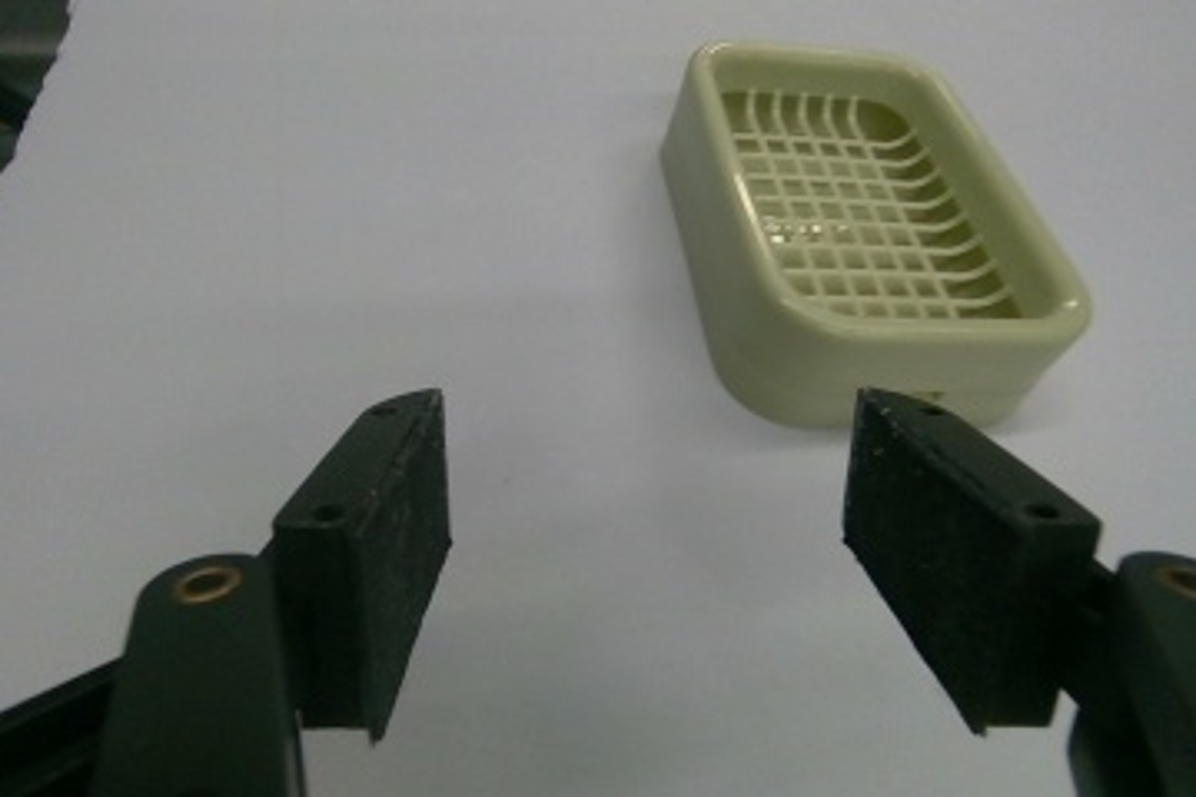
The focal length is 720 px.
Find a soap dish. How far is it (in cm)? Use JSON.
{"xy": [868, 227], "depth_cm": 20.6}
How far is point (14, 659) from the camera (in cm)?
12.9
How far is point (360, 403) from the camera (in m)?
0.17
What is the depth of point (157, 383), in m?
0.17
